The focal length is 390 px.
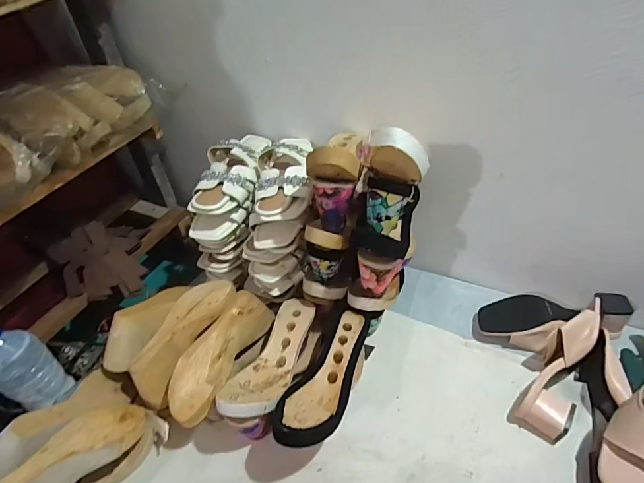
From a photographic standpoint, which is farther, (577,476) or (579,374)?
(579,374)

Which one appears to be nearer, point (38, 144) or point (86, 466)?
point (86, 466)

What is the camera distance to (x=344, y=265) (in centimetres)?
71.9

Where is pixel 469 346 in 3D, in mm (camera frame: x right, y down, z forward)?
(263, 186, 699)

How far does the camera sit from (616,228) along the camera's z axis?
0.612 m

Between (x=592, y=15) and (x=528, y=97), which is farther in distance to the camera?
(x=528, y=97)

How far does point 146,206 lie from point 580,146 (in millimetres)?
979

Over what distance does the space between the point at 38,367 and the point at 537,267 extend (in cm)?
88.7

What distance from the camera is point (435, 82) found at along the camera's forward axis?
62.9 centimetres

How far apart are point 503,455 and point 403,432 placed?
140 mm

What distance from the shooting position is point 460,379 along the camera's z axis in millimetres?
653

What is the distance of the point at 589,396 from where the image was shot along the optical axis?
23.18 inches

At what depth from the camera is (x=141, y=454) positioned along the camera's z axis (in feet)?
1.919

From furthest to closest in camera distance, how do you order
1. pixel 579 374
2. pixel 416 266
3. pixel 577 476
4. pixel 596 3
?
pixel 416 266 > pixel 579 374 > pixel 577 476 > pixel 596 3

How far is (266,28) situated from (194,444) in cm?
68.1

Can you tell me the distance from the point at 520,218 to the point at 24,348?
2.785 ft

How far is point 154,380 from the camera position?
1.980ft

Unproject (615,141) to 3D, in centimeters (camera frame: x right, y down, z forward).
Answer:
(40.6, -13.8, 54.4)

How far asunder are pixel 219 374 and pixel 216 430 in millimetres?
113

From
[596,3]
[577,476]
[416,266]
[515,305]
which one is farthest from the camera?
[416,266]

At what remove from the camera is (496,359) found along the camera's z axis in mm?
674

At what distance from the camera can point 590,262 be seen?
0.668 m

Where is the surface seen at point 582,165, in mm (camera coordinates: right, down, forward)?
(387, -113, 582)
